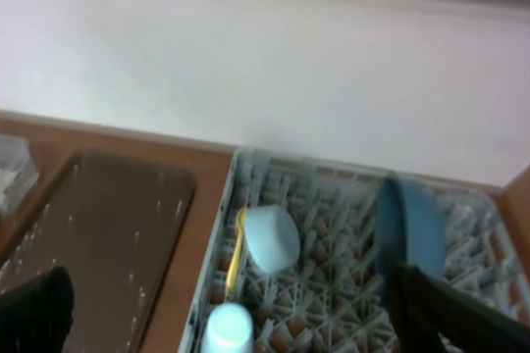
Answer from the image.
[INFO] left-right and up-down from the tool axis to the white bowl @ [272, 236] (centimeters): 7.4 to the right; 22.1 down
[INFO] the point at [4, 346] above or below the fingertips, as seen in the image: below
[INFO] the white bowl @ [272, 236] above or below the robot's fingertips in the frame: above
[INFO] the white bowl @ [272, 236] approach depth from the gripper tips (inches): 13.3
